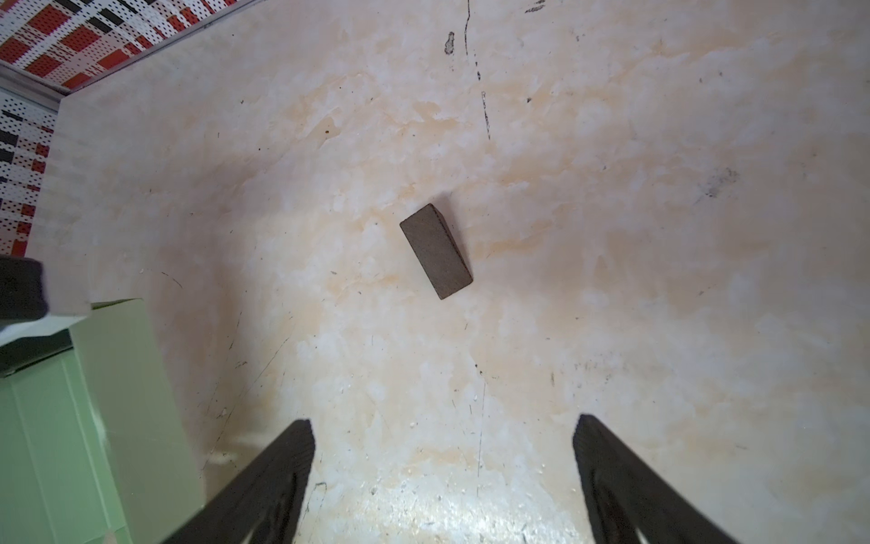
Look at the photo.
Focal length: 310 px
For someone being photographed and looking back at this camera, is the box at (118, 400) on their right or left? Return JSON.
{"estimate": "right"}
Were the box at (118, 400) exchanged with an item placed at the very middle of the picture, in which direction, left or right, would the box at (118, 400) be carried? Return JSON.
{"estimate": "right"}
